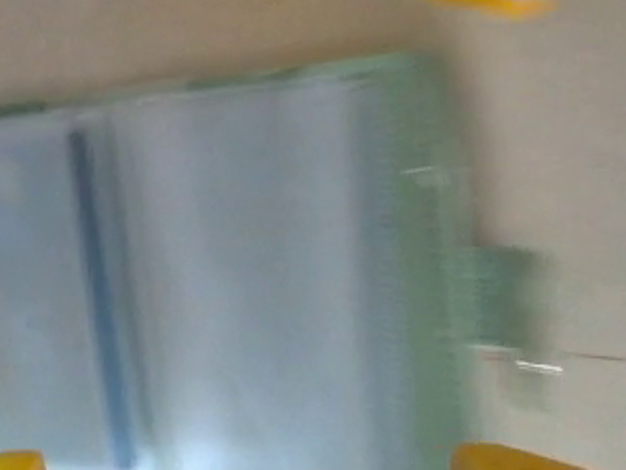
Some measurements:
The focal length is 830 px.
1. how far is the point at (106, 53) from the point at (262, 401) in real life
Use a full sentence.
The actual distance between the point at (262, 401) and the point at (106, 53) is close to 92 millimeters.
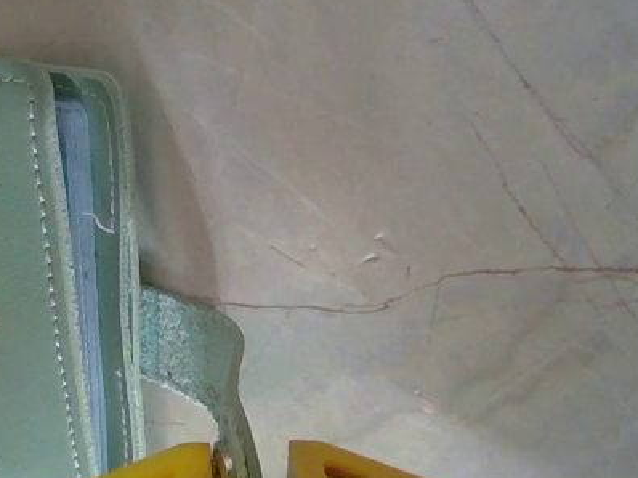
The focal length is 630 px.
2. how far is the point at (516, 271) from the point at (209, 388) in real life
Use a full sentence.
The actual distance between the point at (209, 388) and the point at (516, 271) is close to 60 millimeters.
